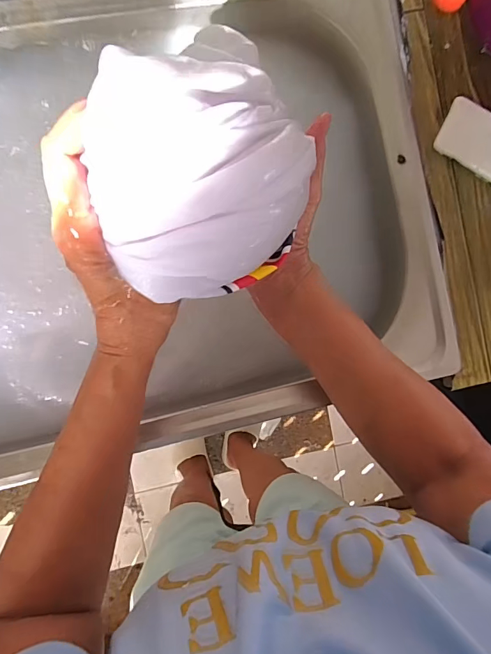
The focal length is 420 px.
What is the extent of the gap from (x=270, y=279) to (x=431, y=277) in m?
0.170

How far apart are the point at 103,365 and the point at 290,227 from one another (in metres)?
0.144

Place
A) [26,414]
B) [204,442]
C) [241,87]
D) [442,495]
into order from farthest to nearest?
[204,442], [26,414], [442,495], [241,87]

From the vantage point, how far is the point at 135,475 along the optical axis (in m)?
1.173

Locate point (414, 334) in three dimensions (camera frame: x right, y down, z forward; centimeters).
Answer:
(16.3, 0.7, 40.9)

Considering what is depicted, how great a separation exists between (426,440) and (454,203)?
0.768 ft

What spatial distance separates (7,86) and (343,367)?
1.268ft

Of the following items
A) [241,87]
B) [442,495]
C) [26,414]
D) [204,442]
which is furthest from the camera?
[204,442]

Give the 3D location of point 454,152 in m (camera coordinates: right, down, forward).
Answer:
(0.195, -0.162, 0.398)

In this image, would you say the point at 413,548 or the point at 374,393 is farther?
the point at 374,393

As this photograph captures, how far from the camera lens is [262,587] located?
0.702 feet

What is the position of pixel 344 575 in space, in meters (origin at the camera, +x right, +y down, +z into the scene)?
(0.053, 0.134, 0.224)

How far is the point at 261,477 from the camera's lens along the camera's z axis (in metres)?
0.925

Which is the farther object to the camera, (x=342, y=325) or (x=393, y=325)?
(x=393, y=325)

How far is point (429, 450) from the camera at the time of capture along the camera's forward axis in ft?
1.027

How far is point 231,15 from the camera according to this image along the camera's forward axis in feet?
1.263

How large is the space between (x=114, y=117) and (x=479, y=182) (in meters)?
0.362

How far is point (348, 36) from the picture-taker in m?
0.390

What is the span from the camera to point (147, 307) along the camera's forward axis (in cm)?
22.5

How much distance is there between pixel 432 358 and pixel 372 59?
283 mm

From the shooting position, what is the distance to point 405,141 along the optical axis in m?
0.400

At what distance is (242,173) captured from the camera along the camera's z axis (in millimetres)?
208

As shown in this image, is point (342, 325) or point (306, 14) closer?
point (342, 325)
